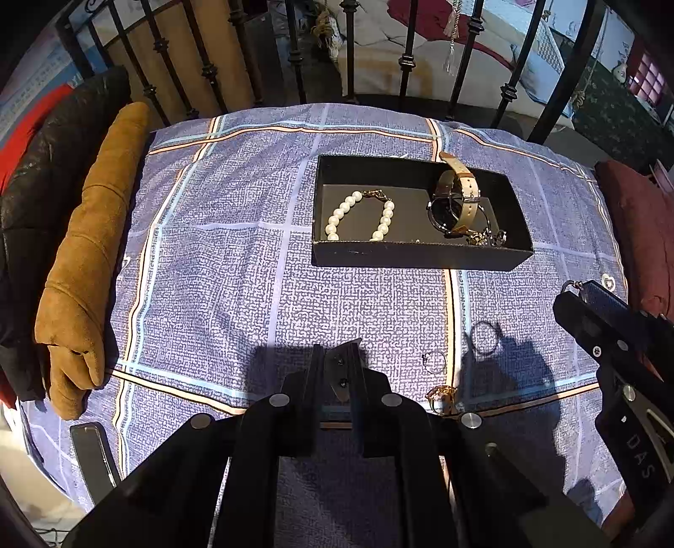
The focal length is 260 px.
The difference in camera distance, the spot at pixel [179, 280] minus the spot at pixel [354, 487], is 2.4 inches.
The distance from the camera to the spot at pixel [370, 81] is 28.9 inches.
From where the picture was taken, the spot at pixel [132, 259] is about 8.8 inches away.
